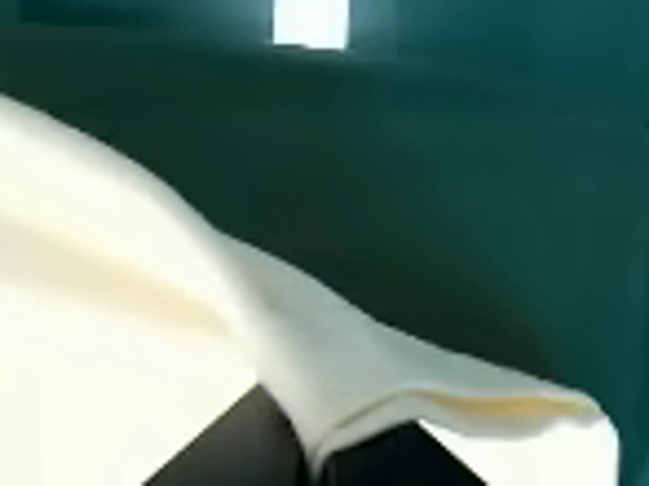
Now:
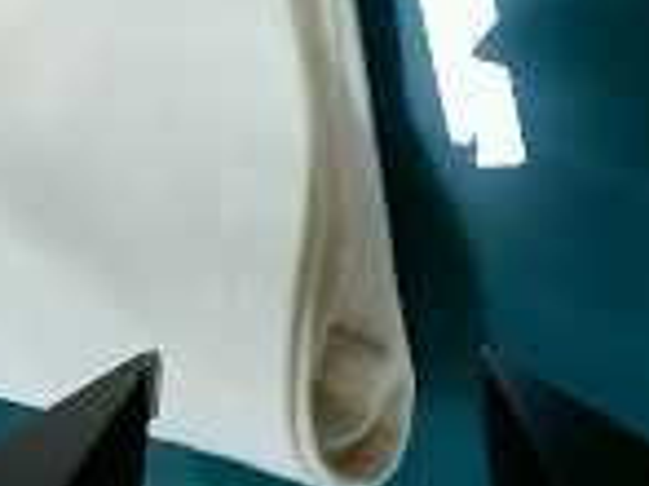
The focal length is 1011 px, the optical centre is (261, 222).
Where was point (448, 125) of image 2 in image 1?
out of view
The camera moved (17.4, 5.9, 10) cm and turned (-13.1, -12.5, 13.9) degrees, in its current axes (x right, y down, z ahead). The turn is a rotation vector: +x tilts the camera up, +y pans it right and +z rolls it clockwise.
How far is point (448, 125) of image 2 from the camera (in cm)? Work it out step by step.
Match in image 1: out of view, so can't triangulate
Depth ≈ 22.4 cm
